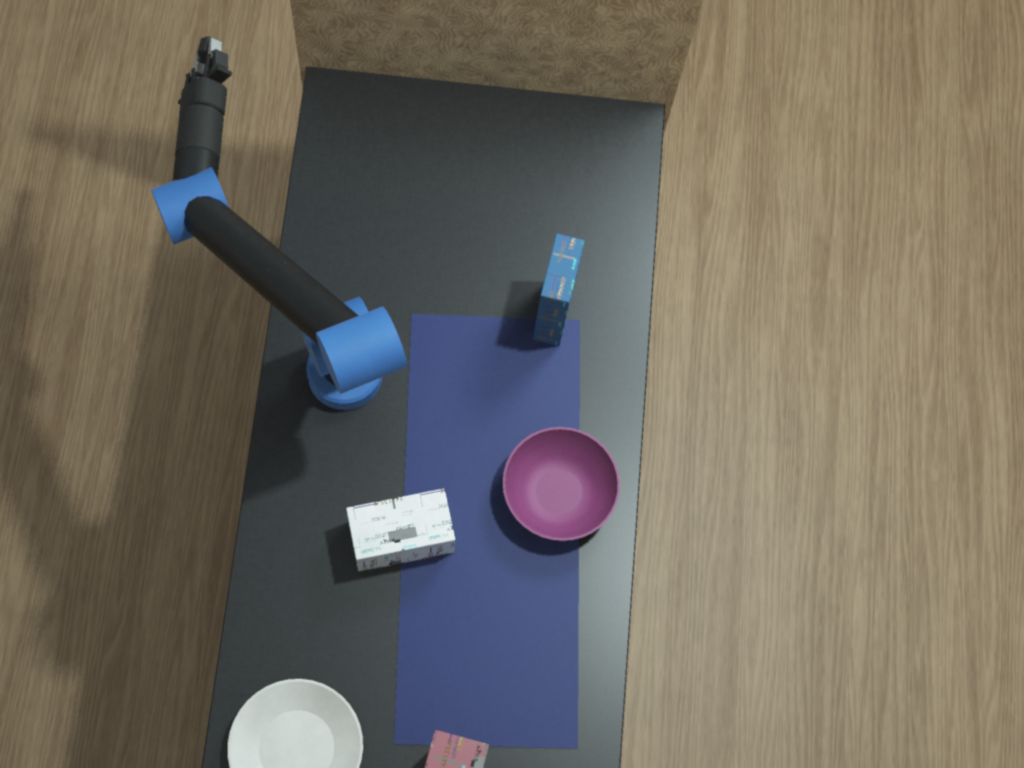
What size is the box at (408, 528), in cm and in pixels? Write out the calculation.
Real size: about 12.5 cm
Endpoints: (352, 539), (450, 520)
Apparent size = sqrt((450 - 352)^2 + (539 - 520)^2) = 100 px
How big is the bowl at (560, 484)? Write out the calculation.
Real size: about 15.1 cm
Endpoints: (503, 484), (619, 484)
Apparent size = 619 - 503 = 116 px
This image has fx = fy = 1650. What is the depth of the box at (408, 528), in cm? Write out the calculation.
Depth = focal length * real size / apparent size = 1650 * 12.5 / 100 = 206.2 cm
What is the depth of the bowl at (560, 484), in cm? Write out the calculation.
Depth = focal length * real size / apparent size = 1650 * 15.1 / 116 = 214.8 cm
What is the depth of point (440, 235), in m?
2.286
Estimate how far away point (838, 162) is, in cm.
308.2
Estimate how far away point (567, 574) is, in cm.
213.8
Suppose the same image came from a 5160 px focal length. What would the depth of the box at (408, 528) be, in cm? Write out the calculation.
Depth = focal length * real size / apparent size = 5160 * 12.5 / 100 = 645.0 cm
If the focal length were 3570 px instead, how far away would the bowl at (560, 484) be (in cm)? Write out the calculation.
Depth = focal length * real size / apparent size = 3570 * 15.1 / 116 = 464.7 cm
